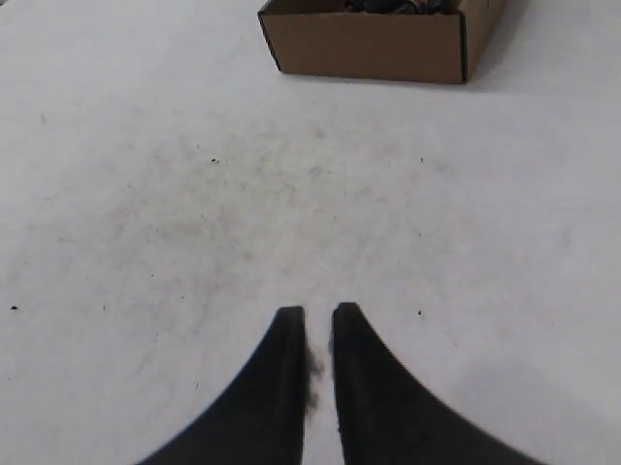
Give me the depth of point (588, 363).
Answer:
It's roughly 18.6 centimeters from the lens.
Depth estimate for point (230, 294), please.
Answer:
Its depth is about 25.7 centimeters.
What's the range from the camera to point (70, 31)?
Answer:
Depth: 59.5 centimeters.
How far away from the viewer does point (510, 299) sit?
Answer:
The depth is 21.1 centimeters.
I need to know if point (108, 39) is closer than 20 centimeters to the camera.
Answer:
No.
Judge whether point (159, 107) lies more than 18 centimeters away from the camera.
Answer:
Yes.
